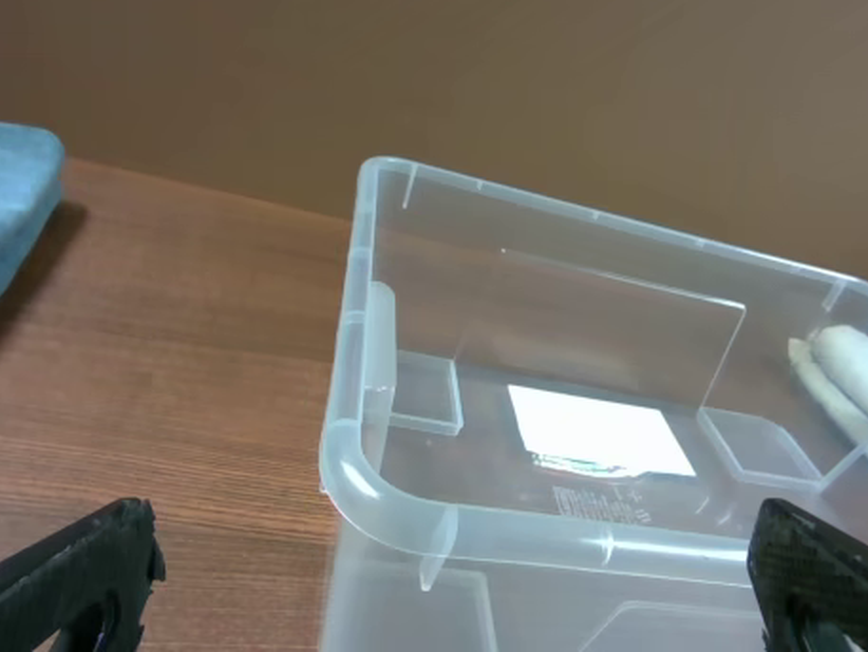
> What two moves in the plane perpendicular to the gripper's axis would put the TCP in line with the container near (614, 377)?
11.5 centimetres right and 17.5 centimetres down
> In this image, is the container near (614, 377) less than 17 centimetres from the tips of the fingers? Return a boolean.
false
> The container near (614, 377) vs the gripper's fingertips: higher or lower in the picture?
higher
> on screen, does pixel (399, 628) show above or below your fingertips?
below
